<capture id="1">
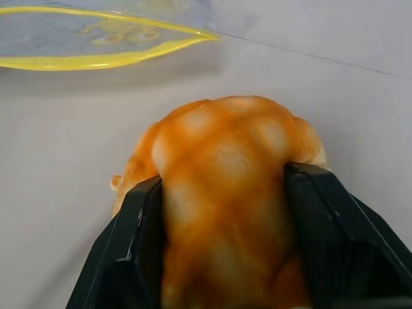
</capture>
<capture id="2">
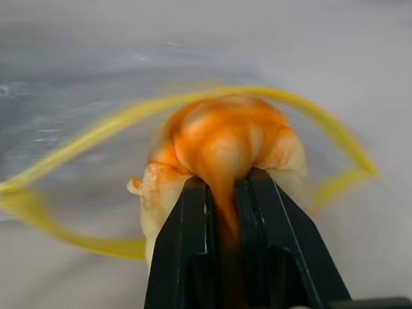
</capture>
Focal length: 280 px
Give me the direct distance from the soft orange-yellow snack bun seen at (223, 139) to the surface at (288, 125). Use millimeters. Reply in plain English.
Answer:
approx 31 millimeters
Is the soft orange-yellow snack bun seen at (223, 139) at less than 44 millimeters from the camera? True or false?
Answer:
False.
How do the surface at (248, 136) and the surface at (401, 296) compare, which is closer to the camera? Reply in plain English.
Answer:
The surface at (248, 136) is nearer.
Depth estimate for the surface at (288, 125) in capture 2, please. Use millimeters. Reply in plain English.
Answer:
103 millimeters or so.
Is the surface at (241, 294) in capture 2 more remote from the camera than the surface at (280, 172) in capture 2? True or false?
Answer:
False.
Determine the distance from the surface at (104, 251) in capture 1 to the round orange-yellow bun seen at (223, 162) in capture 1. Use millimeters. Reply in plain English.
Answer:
approx 37 millimeters
